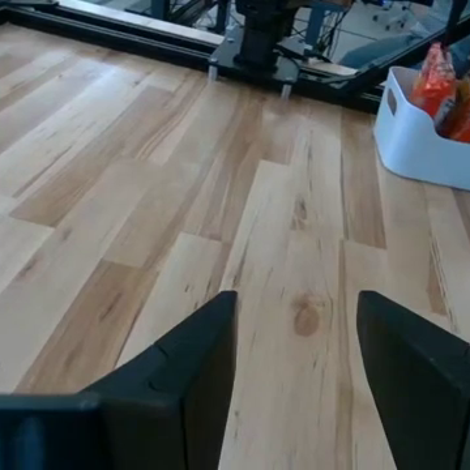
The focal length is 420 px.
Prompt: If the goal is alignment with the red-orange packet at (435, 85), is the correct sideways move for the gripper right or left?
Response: Right

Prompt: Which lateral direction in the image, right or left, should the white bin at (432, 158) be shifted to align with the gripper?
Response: Left

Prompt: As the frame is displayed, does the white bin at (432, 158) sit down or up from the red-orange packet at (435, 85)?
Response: Down

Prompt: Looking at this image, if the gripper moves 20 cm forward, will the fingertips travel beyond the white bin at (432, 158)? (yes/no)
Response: No

